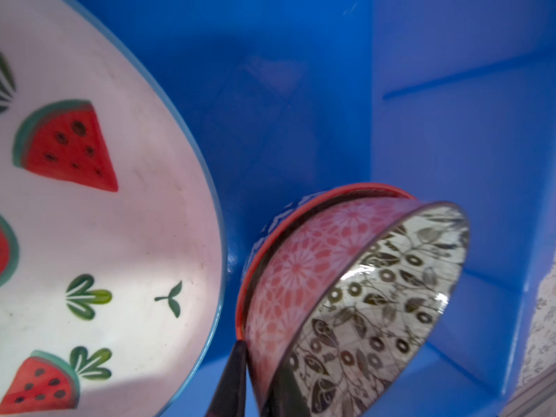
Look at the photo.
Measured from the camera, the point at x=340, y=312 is 15 centimeters away.
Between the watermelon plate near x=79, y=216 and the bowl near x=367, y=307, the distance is 16 centimeters.
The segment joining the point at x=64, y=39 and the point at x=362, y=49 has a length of 16 centimeters.
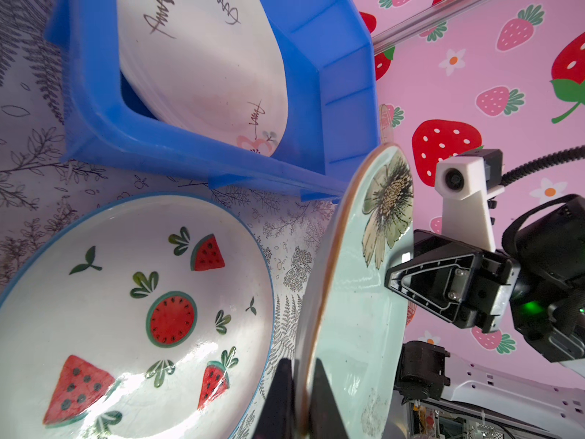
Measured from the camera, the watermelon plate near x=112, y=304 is 17 centimeters away.
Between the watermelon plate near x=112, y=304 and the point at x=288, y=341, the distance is 21 centimeters.
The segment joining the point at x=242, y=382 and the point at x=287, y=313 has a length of 10 centimeters.
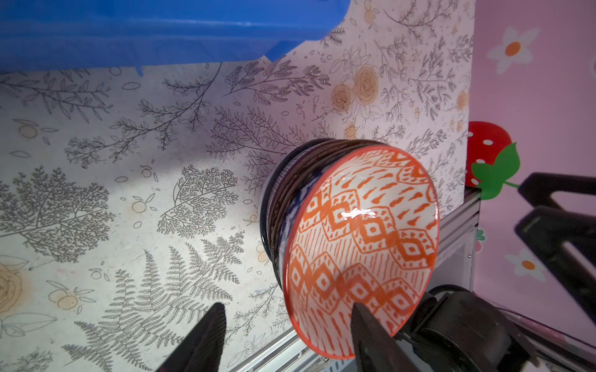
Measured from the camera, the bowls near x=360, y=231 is 17 centimeters away.
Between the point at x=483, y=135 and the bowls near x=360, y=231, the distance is 43 centimeters.
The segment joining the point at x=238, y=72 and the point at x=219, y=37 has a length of 10 centimeters.
